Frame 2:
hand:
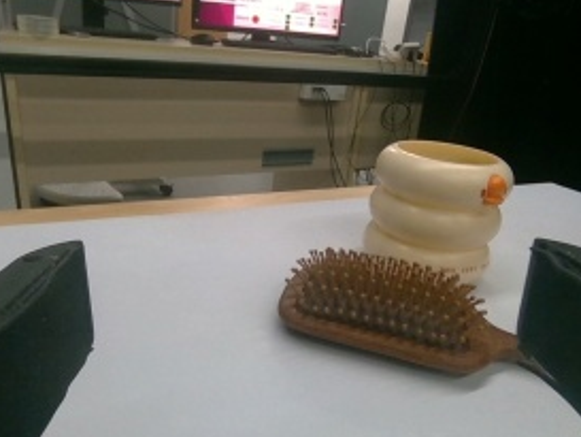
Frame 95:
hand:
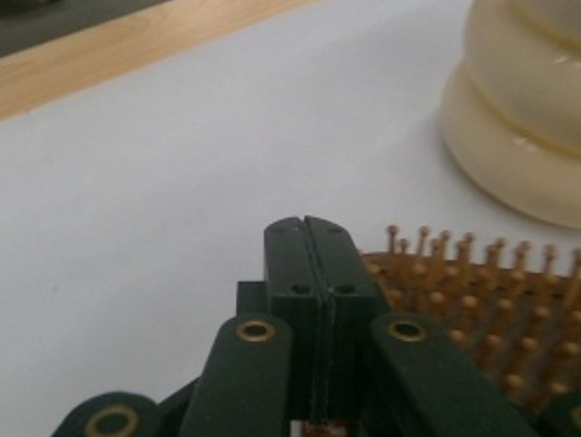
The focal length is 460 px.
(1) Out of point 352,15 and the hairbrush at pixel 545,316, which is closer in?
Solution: the hairbrush at pixel 545,316
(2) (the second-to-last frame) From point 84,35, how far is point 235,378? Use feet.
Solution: 4 feet
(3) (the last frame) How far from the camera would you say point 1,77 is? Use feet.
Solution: 1 foot
